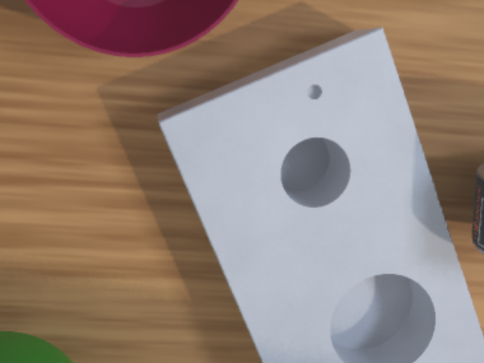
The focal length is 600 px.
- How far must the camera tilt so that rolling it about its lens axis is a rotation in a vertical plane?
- 75°
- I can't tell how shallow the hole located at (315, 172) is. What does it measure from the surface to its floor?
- 3 centimeters
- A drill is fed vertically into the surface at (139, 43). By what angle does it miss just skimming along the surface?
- 23°
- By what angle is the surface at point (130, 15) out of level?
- 43°
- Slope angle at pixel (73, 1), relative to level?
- 50°
